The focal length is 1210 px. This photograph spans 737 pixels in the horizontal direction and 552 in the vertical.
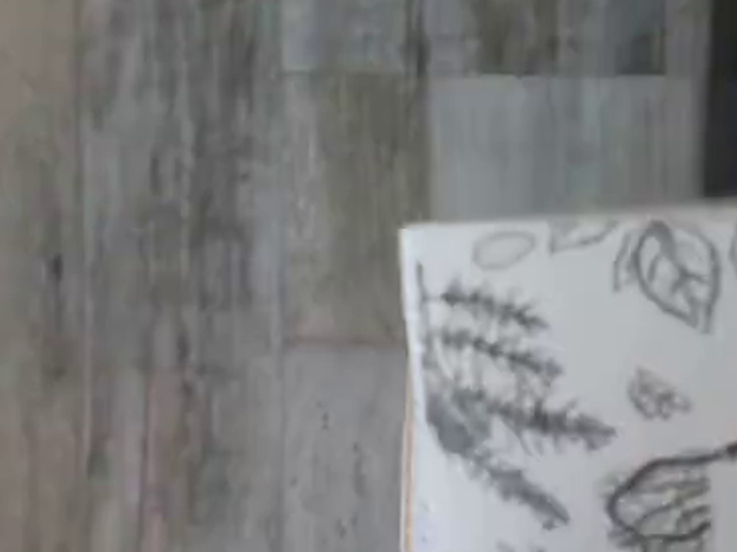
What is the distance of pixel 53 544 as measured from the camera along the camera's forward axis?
0.45 m

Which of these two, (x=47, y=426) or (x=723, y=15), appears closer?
(x=723, y=15)

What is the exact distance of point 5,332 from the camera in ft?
1.44

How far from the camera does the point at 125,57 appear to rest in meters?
0.43

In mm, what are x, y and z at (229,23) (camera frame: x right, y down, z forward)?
(-49, -89, 422)

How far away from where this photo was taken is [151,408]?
441mm

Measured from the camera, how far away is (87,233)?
43.4 centimetres

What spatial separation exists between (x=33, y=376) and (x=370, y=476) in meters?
0.13

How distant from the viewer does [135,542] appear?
0.45m

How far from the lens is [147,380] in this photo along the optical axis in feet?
1.44

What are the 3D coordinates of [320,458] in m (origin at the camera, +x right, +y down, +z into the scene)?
(-0.017, 0.066, 0.440)

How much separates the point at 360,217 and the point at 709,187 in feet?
0.41

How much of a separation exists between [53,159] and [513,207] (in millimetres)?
164

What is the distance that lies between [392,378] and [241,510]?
0.07 m

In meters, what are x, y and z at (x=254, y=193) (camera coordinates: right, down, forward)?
(-0.041, -0.029, 0.429)

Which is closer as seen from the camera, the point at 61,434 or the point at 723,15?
the point at 723,15

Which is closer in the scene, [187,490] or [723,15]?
[723,15]

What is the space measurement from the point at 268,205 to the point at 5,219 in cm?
9.4

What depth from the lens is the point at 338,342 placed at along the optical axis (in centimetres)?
43.4

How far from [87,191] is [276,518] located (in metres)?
0.14

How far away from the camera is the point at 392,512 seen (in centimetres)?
44.1
